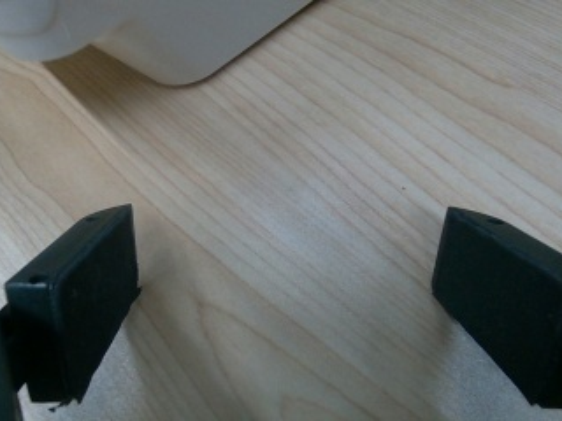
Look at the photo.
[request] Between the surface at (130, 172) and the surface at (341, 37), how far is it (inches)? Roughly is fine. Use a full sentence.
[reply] The actual distance between the surface at (341, 37) and the surface at (130, 172) is close to 4 in.
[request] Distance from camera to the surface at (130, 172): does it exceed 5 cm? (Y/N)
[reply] Y
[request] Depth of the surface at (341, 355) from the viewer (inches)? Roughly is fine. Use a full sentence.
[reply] The surface at (341, 355) sits 4 in from the camera.
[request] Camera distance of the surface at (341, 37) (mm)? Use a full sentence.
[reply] The depth of the surface at (341, 37) is 150 mm.
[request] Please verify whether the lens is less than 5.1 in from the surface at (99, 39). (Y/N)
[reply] Y
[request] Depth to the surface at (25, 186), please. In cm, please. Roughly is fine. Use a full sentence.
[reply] From where the picture was taken, the surface at (25, 186) is about 11 cm away.
